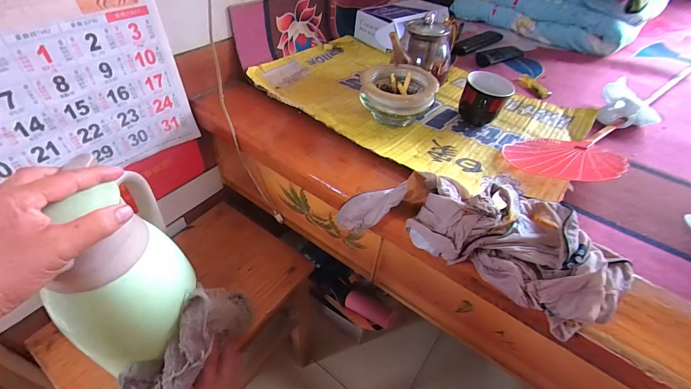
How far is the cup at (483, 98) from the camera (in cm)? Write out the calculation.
Edges: (461, 94), (514, 94)
Actual size ≈ 8.0 cm
Size in the image = 514 - 461 = 53 px
Focal length ≈ 330 px
Distance from the camera = focal length * actual size / size in the image = 330 * 8.0 / 53 = 49.8 cm
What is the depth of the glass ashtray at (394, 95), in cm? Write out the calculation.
Edges: (359, 90), (438, 90)
Actual size ≈ 11.7 cm
Size in the image = 438 - 359 = 79 px
Distance from the camera = focal length * actual size / size in the image = 330 * 11.7 / 79 = 48.9 cm
